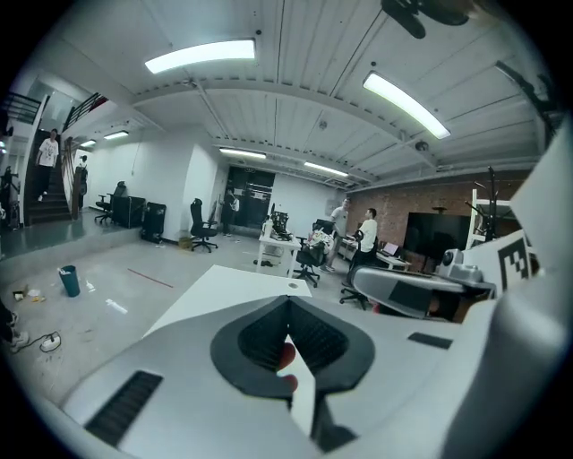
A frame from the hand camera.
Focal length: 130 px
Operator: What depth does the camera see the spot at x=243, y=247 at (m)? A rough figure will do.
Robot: Depth: 3.70m.
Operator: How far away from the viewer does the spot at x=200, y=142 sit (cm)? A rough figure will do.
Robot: The spot at x=200, y=142 sits about 274cm away.
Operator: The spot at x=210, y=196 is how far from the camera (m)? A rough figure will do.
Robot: 3.96m.
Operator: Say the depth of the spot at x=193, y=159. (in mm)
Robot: The camera is 2685mm from the spot at x=193, y=159.
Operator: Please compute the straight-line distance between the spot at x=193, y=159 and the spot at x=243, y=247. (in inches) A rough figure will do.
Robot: My estimate is 105in.
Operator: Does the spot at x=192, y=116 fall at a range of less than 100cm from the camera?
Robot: No
